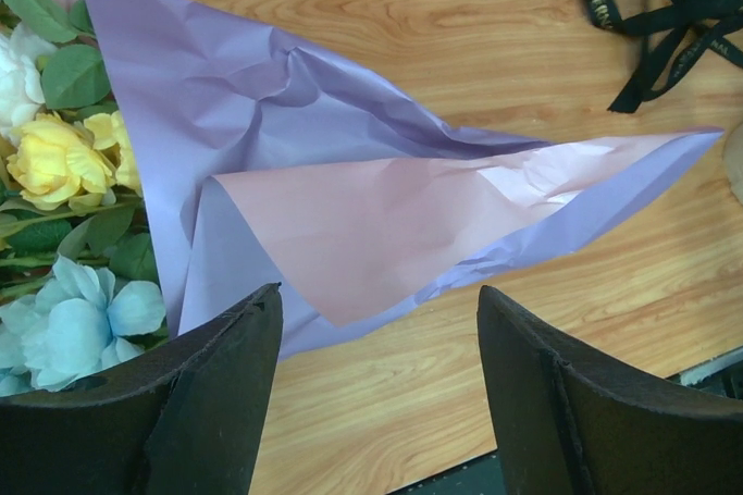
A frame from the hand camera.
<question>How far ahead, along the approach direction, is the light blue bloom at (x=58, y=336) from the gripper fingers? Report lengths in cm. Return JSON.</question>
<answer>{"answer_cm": 1.9}</answer>
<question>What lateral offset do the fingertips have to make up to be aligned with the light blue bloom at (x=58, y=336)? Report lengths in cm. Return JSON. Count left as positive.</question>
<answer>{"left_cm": 14.8}</answer>
